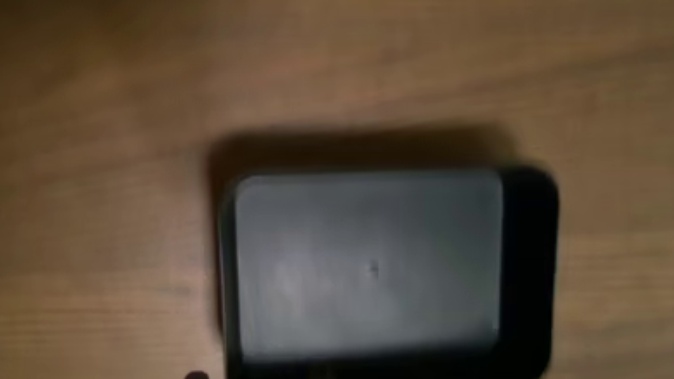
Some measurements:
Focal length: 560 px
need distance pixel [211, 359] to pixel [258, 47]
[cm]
18.6 cm
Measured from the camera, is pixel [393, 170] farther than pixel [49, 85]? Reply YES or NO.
YES
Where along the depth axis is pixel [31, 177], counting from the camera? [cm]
29.6 cm
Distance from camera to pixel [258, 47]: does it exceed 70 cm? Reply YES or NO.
NO
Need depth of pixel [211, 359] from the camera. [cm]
32.9 cm
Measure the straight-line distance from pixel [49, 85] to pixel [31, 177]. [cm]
5.3 cm
